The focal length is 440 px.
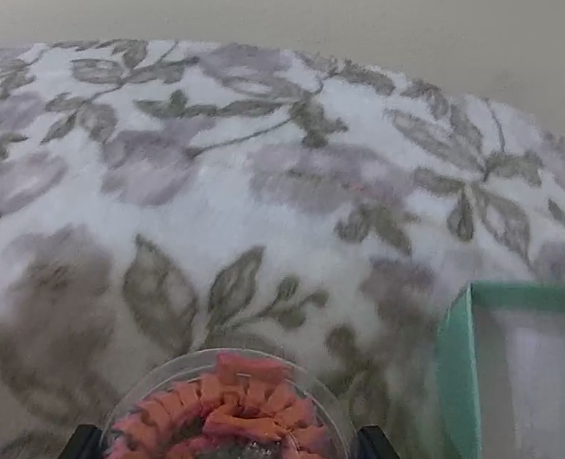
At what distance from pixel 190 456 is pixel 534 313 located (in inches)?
5.04

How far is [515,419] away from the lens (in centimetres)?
13.0

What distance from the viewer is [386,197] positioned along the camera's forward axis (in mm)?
192

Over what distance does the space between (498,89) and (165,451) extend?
0.308m

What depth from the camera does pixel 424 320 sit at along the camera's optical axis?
0.155 m

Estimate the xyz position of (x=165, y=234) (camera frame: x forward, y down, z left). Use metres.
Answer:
(0.174, 0.001, 0.047)

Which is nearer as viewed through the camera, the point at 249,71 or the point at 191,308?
the point at 191,308

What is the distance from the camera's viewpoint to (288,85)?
248 mm

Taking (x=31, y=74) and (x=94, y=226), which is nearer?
(x=94, y=226)

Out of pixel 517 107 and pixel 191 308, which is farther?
pixel 517 107

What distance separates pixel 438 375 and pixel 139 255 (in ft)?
0.395

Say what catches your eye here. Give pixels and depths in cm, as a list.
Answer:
- teal open box (460, 382): 11.9 cm

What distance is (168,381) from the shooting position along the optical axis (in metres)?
0.110

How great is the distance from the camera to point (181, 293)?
0.515 feet

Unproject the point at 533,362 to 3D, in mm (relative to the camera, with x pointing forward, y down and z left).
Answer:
(143, 45, -97)

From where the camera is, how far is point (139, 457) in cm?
9.3

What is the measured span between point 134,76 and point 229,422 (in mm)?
224

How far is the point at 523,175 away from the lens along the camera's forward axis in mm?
216
